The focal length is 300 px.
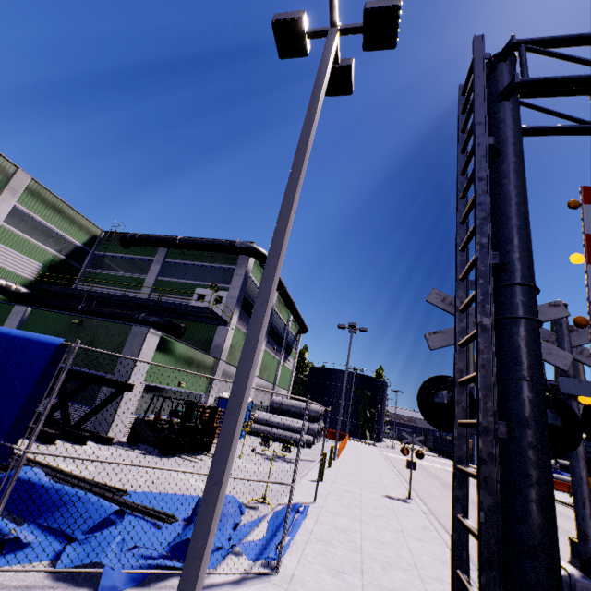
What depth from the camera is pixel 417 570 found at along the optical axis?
22.0 ft

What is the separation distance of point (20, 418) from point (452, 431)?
6435 mm

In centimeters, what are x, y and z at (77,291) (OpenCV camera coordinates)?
(-1666, -32, 2255)

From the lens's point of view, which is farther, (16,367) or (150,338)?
(150,338)

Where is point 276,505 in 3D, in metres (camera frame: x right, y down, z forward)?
(-0.57, 6.33, 8.91)

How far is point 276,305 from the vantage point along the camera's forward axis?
3338 centimetres

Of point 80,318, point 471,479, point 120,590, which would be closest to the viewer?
point 120,590

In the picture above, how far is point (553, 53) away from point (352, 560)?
996cm

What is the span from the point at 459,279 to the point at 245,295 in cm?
2181

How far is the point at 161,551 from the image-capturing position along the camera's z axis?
5137 mm

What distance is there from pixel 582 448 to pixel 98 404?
15.5 m

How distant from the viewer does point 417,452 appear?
14.3 meters

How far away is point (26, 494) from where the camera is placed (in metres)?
5.57

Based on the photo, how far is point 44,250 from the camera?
24.3 metres

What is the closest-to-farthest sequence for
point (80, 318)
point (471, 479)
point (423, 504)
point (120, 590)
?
point (120, 590) < point (423, 504) < point (80, 318) < point (471, 479)

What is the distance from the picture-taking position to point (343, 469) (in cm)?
1795

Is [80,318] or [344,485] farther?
[80,318]

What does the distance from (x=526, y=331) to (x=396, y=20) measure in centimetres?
591

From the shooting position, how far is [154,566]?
4.62m

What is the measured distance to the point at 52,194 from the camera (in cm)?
2438

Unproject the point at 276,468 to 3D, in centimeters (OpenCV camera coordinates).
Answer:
(-95, 866, 1477)

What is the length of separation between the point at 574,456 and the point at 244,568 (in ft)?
18.1

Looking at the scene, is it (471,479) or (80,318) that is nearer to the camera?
(80,318)
